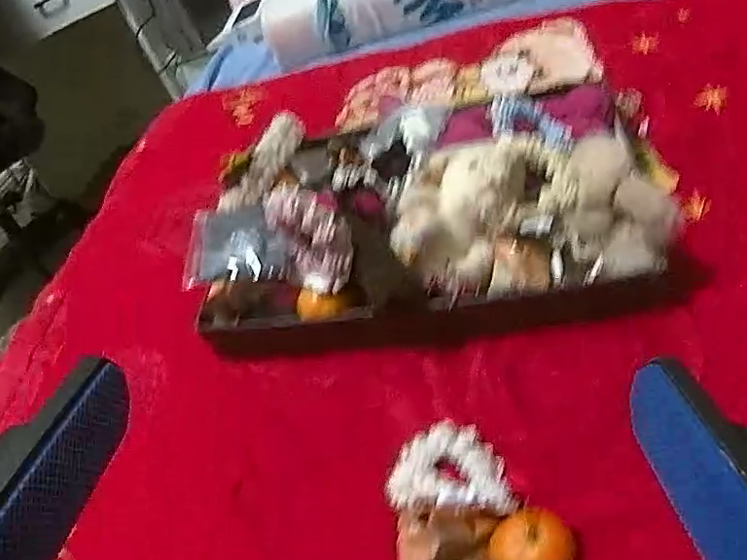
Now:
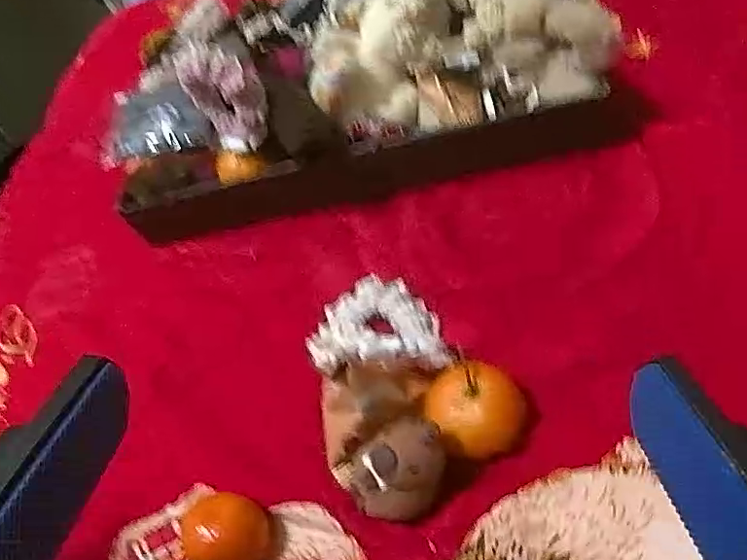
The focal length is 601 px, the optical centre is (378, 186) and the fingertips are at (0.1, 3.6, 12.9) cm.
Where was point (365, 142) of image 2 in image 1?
[442, 298]
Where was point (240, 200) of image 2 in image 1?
[316, 333]
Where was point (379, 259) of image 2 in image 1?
[450, 405]
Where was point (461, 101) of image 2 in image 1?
[533, 265]
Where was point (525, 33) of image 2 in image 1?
[595, 206]
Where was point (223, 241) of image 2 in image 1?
[297, 367]
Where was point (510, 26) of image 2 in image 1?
[582, 199]
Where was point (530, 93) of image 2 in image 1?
[595, 261]
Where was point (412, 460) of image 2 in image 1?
out of view
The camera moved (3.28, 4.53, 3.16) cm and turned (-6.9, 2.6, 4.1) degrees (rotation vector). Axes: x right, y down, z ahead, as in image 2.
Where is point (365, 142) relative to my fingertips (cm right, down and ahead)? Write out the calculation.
Same point in image 1: (442, 298)
Lens distortion: small
Corrected for the turn = (442, 298) rotated by (6.9, -2.6, -4.1) degrees = (419, 220)
Parallax in y = 220 - 142 = 78 px
Pixels from centre = 220 - 186 = 34 px
Depth = (focal length × move down - pixels from centre × move ahead) / parallax = (601 × 4.53 - 34 × 3.16) / 78 = (2722.53 - 107.44) / 78 = 2615.09 / 78 = 33.5 cm
Right of the camera = (x - centre x) × depth / focal length = (365 - 378) × 33.5 / 601 = -0.7 cm
Down from the camera = (y - centre y) × depth / focal length = (142 - 186) × 33.5 / 601 = -2.5 cm
From the fingertips = (right, down, depth) - fingertips = (-0.7, -2.5, 33.5) - (0.1, 3.6, 12.9) = (-0.8, -6.1, 20.6) cm
Between the fingers? no
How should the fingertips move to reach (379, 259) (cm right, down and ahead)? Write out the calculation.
Same point in image 1: (450, 405)
Lens distortion: too large to triangulate
Depth ≈ 31.9 cm
Right of the camera = (x - centre x) × depth / focal length = (379 - 378) × 31.9 / 601 = 0.1 cm
Down from the camera = (y - centre y) × depth / focal length = (259 - 186) × 31.9 / 601 = 3.9 cm
From the fingertips = (right, down, depth) - fingertips = (0.1, 3.9, 31.9) - (0.1, 3.6, 12.9) = (0.0, 0.3, 19.0) cm
Between the fingers? no
